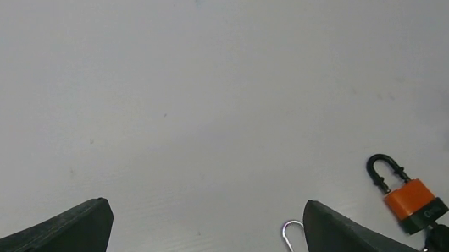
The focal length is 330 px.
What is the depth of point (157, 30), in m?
0.383
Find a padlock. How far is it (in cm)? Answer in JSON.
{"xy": [417, 208], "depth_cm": 31.2}
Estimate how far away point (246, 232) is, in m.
0.302
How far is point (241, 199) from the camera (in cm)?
31.4
